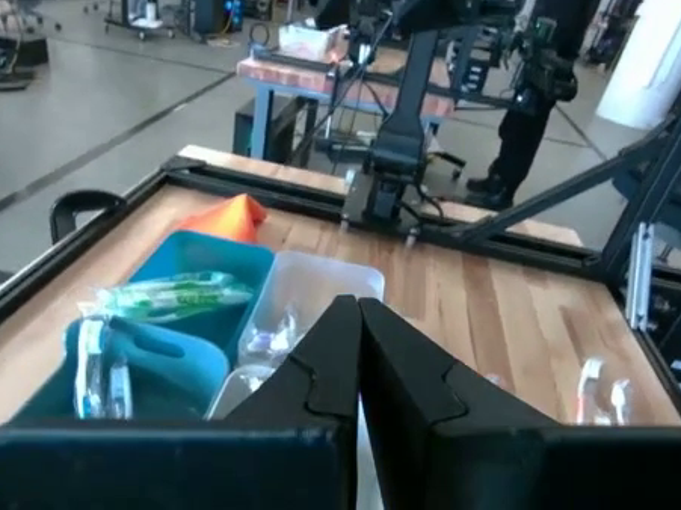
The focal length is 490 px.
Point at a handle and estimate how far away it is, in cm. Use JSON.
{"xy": [82, 201], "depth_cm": 66.4}
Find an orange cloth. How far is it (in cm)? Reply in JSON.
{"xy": [233, 218], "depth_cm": 63.2}
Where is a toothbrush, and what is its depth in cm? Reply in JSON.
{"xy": [595, 364], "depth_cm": 56.5}
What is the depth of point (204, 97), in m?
4.161
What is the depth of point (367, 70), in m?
1.804
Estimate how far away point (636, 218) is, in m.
0.690
